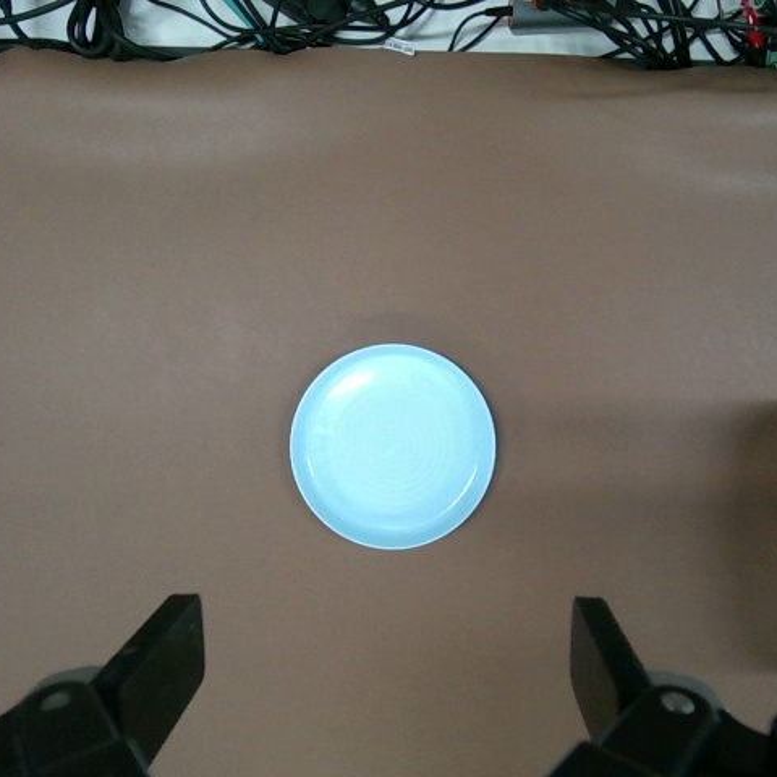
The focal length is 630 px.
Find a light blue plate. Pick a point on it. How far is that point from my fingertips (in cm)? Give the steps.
Where the fingertips would meet: pixel (386, 632), depth ≈ 16.4 cm
Light blue plate: pixel (394, 437), depth ≈ 57.8 cm
Forward = object depth - fingertip depth = 57.8 - 16.4 = 41.4 cm
Right of the fingertips ≈ -1.9 cm
Down from the fingertips ≈ -2.3 cm
Straight-line distance = sqrt(forward^2 + right^2 + down^2) = sqrt(41.4^2 + (-1.9)^2 + (-2.3)^2) = 41.5 cm
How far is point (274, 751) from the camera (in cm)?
58.5
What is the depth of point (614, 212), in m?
0.583
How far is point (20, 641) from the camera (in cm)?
58.4
